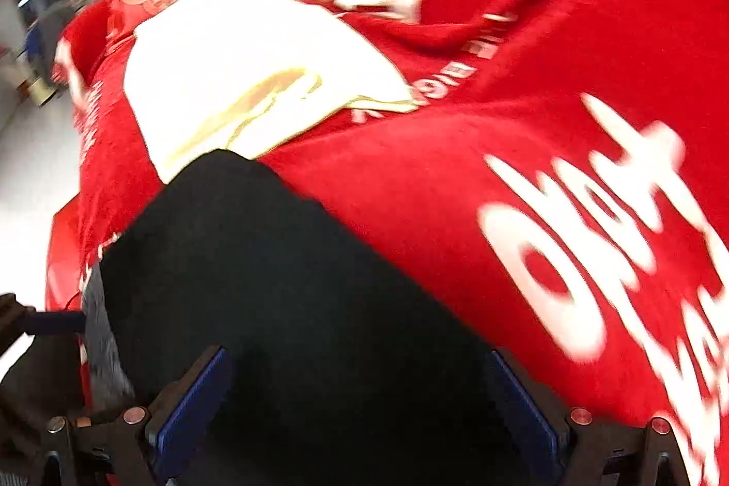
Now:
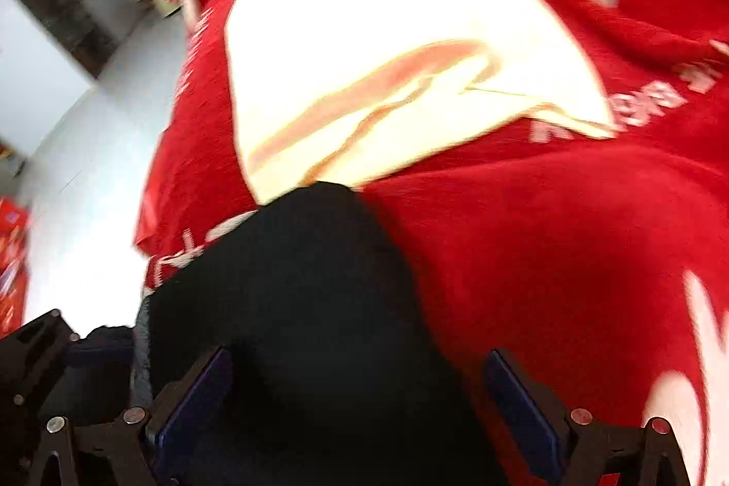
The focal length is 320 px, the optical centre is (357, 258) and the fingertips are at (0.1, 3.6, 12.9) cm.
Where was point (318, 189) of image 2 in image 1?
[215, 152]
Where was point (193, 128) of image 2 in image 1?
[108, 164]
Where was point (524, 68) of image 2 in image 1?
[342, 78]
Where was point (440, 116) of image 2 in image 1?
[286, 117]
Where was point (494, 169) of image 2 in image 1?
[325, 138]
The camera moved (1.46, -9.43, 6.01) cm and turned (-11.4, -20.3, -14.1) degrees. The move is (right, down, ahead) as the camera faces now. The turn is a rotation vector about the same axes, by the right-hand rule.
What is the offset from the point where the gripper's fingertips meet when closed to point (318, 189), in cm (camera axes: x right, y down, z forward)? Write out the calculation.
Match in image 1: (215, 152)
Lens distortion: too large to triangulate
Estimated depth ≈ 12.9 cm
Right of the camera = (x - centre x) * depth / focal length = (318 - 357) * 12.9 / 320 = -1.6 cm
Down from the camera = (y - centre y) * depth / focal length = (189 - 258) * 12.9 / 320 = -2.8 cm
From the fingertips = (right, down, depth) - fingertips = (-1.6, -2.8, 12.9) - (0.1, 3.6, 12.9) = (-1.7, -6.4, 0.0) cm
Would closing now pinch that exact spot? no
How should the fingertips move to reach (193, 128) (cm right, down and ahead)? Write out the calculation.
Match in image 1: (108, 164)
Lens distortion: too large to triangulate
Estimated depth ≈ 24.0 cm
Right of the camera ≈ -14.6 cm
Down from the camera ≈ -11.6 cm
From the fingertips = (right, down, depth) - fingertips = (-14.6, -11.6, 24.0) - (0.1, 3.6, 12.9) = (-14.7, -15.2, 11.1) cm
Would closing now pinch that exact spot? no
